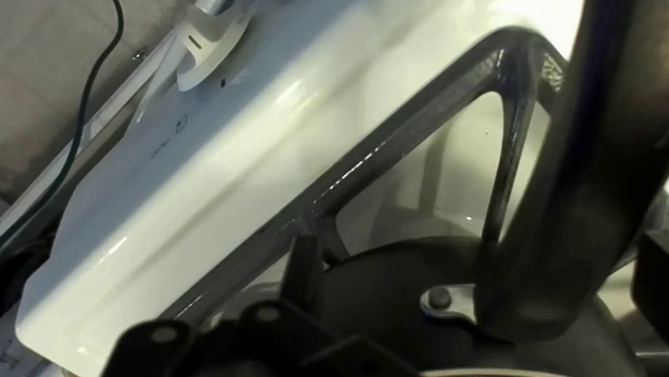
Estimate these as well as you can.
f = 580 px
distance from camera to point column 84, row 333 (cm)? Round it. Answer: 33 cm
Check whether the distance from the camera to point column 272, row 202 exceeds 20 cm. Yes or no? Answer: yes
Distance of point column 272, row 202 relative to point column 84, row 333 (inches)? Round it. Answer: 5 in
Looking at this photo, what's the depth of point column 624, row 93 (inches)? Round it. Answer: 4 in
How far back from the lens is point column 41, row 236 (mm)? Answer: 1098 mm
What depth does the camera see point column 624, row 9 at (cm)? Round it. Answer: 10 cm
